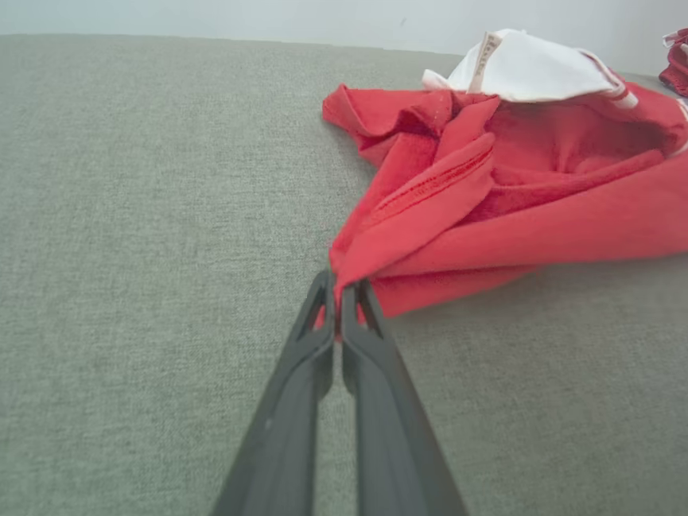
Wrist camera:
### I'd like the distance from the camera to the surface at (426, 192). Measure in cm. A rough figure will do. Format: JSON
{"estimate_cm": 16}

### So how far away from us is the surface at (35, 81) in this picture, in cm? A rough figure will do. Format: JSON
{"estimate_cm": 26}

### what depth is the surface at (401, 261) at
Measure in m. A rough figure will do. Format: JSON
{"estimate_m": 0.14}

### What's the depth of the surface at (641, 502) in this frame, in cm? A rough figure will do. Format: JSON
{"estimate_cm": 14}

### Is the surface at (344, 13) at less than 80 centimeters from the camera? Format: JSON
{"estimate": true}

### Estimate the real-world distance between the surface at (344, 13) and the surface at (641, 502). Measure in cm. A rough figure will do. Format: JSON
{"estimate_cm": 63}

